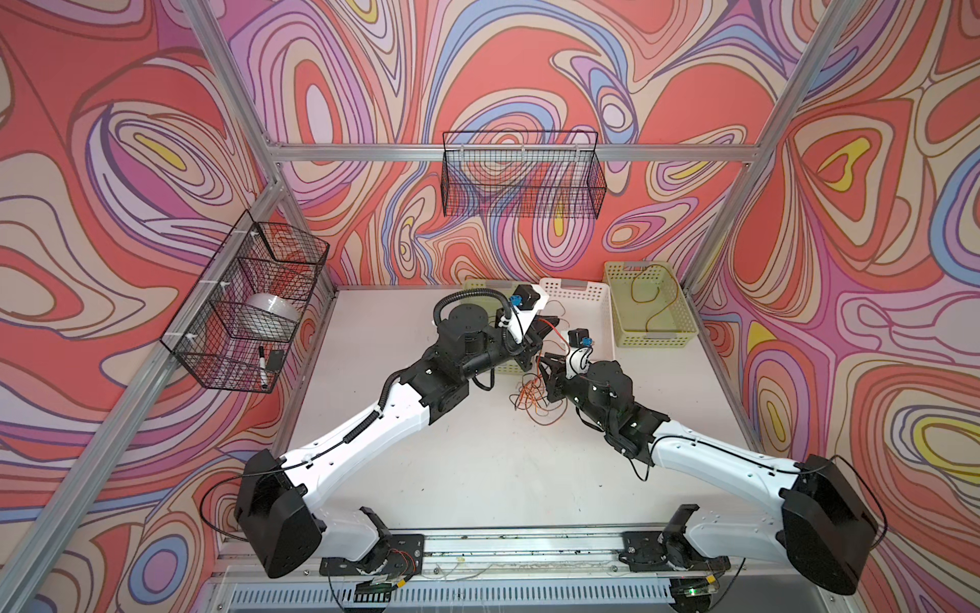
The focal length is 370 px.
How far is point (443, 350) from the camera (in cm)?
55.0
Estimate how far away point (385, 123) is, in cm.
89.6
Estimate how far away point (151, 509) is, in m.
0.602
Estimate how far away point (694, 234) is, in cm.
115.5
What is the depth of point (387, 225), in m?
1.104
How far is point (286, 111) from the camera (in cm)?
86.5
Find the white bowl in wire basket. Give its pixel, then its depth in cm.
(265, 312), 70.7 cm
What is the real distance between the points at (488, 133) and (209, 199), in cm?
62.1
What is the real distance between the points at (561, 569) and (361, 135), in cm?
105.9
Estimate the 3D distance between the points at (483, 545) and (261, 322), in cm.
63.1
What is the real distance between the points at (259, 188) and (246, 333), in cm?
38.2
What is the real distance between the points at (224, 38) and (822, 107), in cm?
123.7
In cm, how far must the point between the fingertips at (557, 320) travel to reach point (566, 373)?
10.8
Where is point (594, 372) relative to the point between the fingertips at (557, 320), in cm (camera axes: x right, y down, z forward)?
5.2, 8.7, -5.0
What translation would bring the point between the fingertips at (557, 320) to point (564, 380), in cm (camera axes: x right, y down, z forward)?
1.9, 11.4, 4.0
